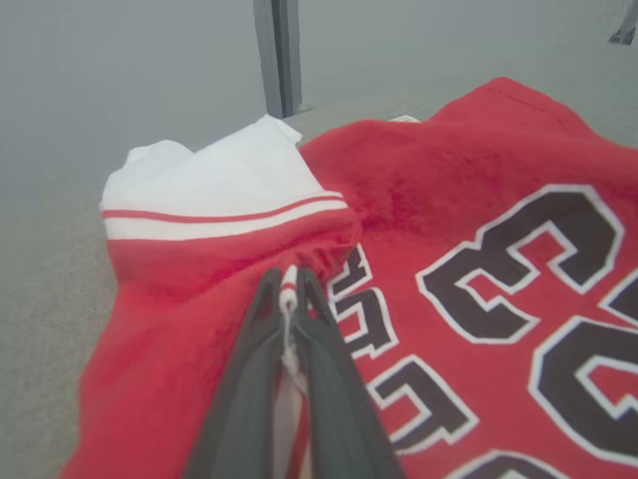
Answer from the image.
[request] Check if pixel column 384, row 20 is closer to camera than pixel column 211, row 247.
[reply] No.
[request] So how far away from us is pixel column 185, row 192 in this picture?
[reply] Roughly 0.141 m.
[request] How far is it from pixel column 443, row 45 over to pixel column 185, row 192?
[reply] Approximately 0.698 m.
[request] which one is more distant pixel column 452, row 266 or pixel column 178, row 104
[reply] Pixel column 178, row 104, I'd say.
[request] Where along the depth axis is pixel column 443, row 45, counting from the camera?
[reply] Depth: 0.659 m.
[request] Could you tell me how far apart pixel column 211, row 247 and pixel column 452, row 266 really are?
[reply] Estimated: 0.095 m.
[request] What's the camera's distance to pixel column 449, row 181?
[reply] Roughly 0.137 m from the viewpoint.
